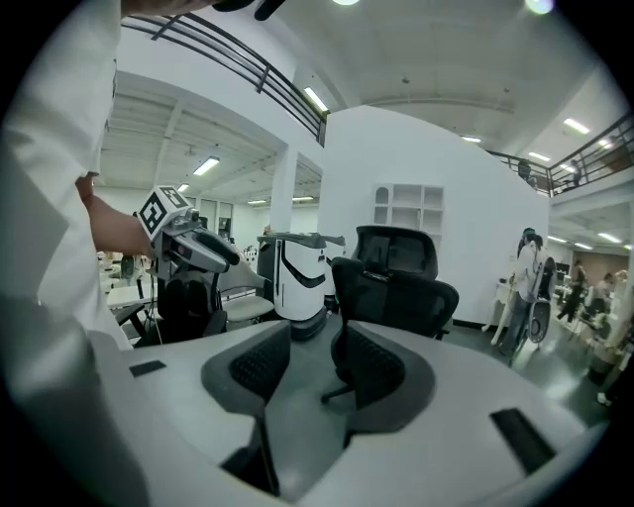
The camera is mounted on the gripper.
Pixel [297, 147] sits 6.4 feet from the camera.
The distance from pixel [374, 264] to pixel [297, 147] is 7.3 feet.
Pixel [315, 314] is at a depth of 4.9 feet.
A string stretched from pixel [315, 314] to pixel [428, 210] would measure 6.1 feet.
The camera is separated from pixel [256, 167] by 9.4 feet.
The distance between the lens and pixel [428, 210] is 5.3 feet.
